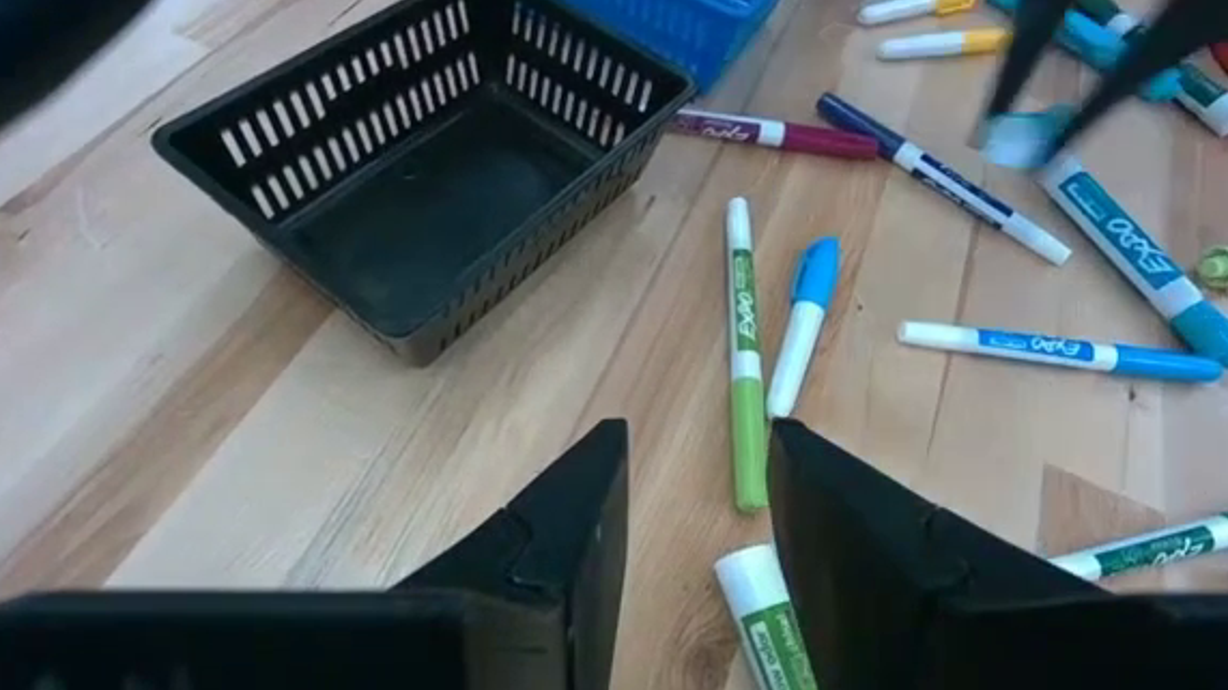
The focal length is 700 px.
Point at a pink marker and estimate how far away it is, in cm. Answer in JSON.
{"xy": [794, 136], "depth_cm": 32.7}
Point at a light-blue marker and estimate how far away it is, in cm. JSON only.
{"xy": [1110, 357], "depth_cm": 27.8}
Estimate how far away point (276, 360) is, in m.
0.240
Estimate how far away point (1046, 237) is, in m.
0.313
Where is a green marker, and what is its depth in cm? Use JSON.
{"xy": [747, 366], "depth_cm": 25.3}
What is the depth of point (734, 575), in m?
0.208
